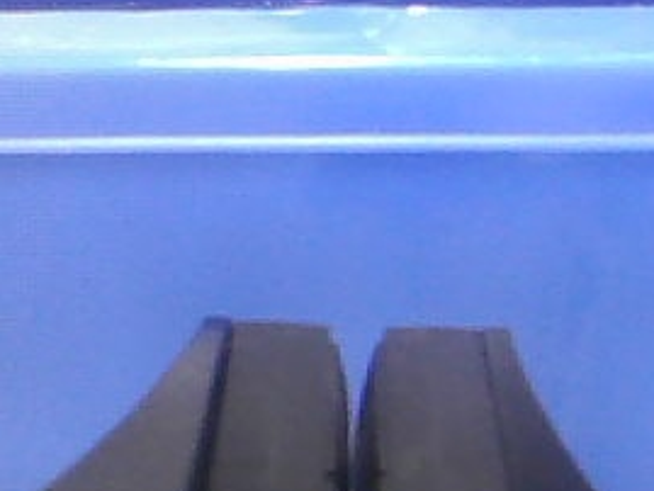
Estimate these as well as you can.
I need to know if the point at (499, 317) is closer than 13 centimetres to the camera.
No.
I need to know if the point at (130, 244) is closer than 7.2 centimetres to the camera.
No.
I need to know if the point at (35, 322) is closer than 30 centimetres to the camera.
Yes.
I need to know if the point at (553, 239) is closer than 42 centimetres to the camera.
Yes.
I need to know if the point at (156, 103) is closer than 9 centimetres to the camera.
No.
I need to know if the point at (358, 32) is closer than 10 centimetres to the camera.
No.
